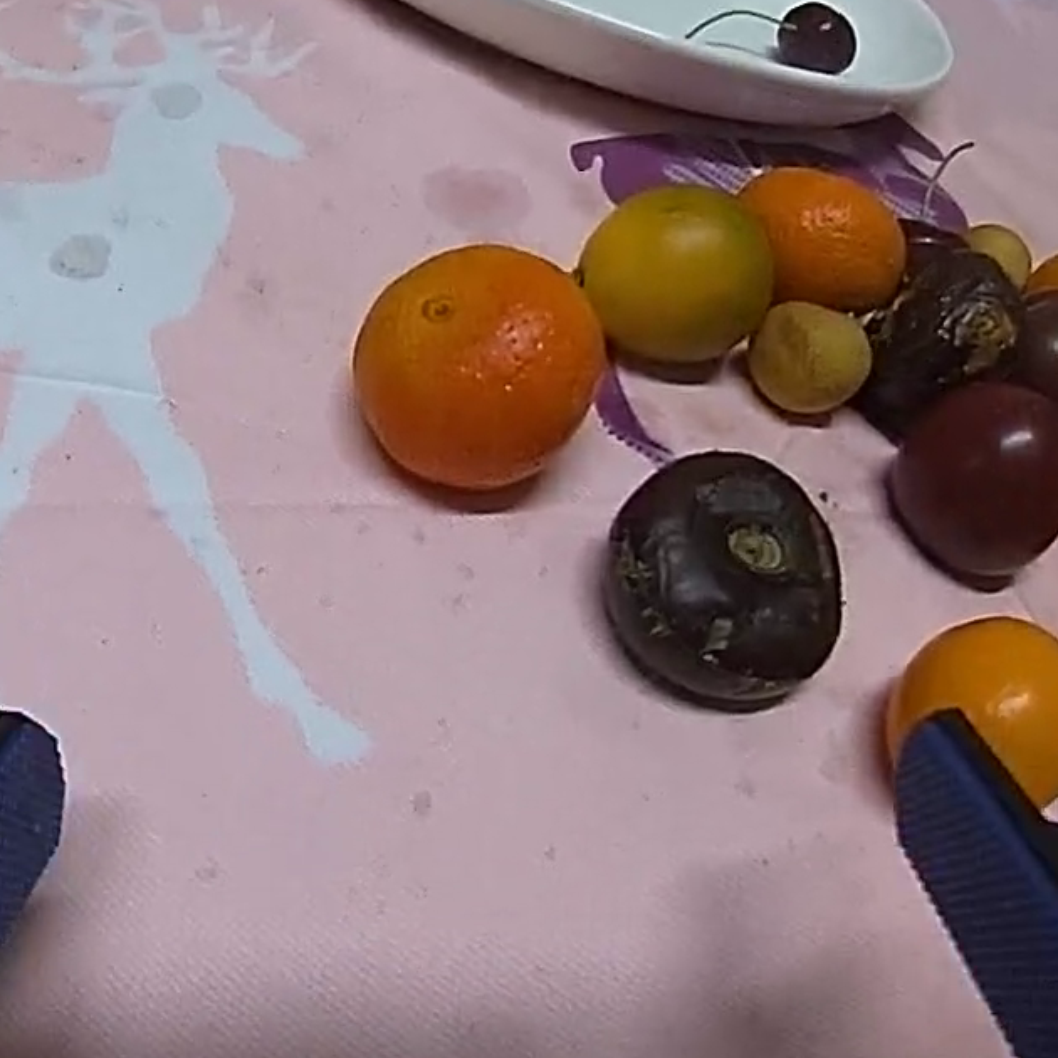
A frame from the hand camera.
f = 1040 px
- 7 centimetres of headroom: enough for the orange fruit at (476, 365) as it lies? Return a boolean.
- True
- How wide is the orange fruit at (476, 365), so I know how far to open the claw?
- My estimate is 4.3 centimetres.
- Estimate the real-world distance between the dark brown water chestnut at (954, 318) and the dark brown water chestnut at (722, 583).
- That's roughly 9.3 centimetres.
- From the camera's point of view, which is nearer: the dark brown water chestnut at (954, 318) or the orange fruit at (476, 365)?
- That's the orange fruit.
